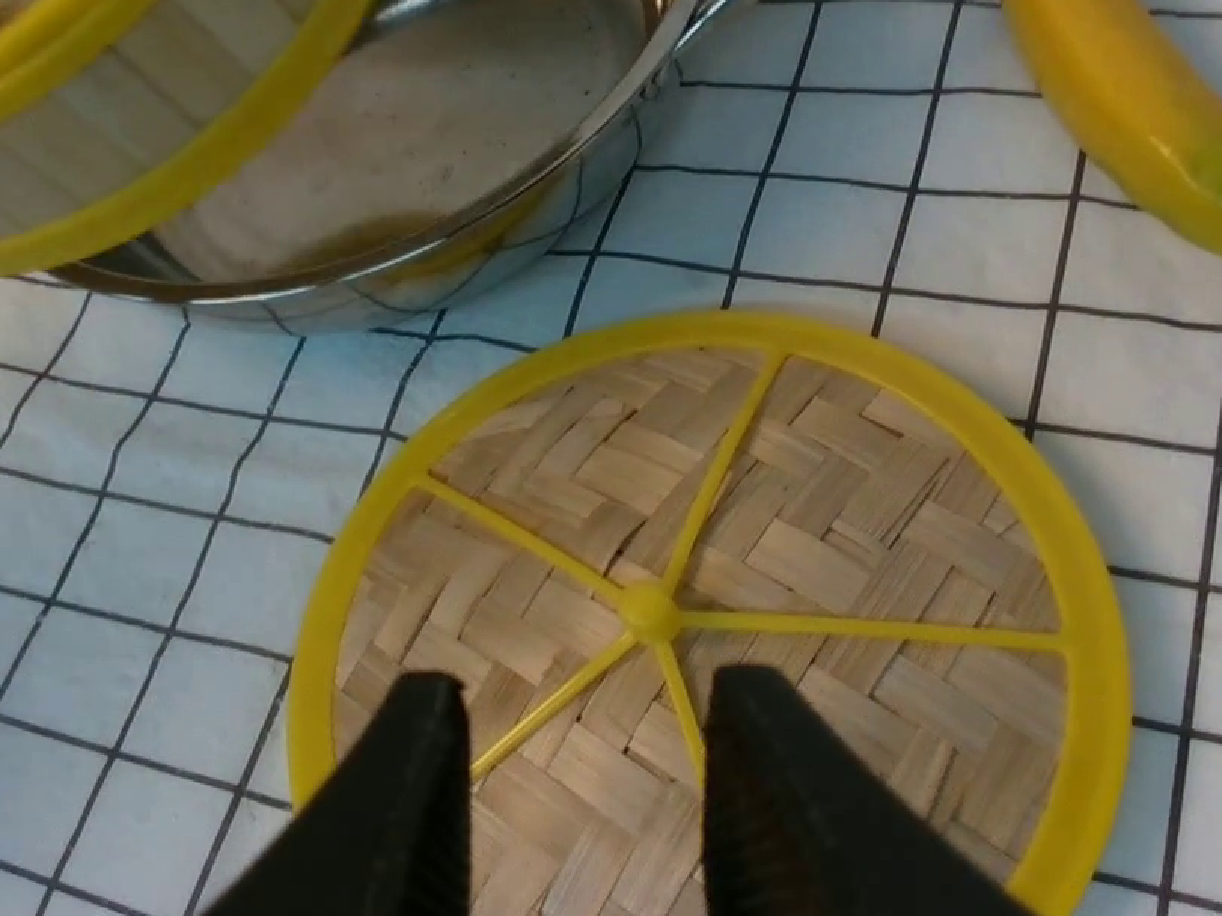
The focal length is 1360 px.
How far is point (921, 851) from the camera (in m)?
0.084
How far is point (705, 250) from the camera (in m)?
0.443
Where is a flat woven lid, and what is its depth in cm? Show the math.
Pixel: (840, 526)
Endpoints: (303, 621), (1121, 621)
Size in the image = 1121 - 303 = 818 px
Real size: about 21.9 cm
Depth = focal length * real size / size in the image = 1360 * 21.9 / 818 = 36.4 cm
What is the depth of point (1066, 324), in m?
0.392
